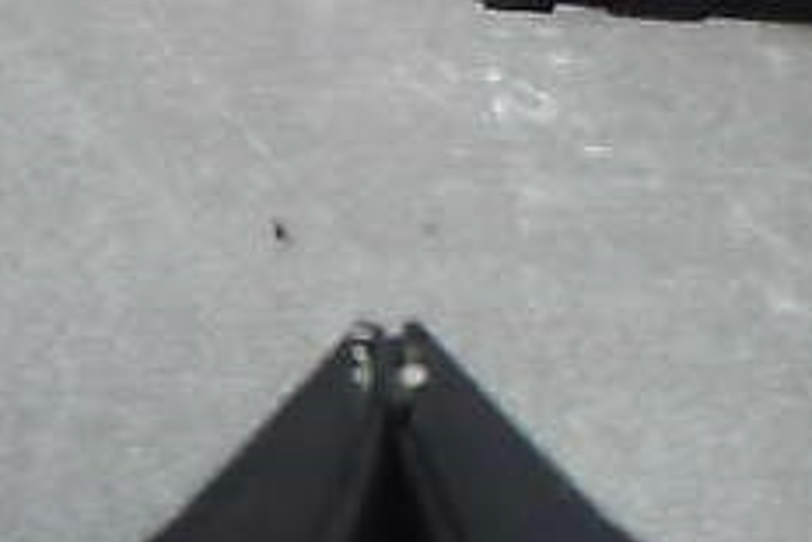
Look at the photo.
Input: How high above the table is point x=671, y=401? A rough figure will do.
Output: 0 centimetres
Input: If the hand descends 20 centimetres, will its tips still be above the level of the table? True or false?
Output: false
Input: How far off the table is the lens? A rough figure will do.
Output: 20 centimetres
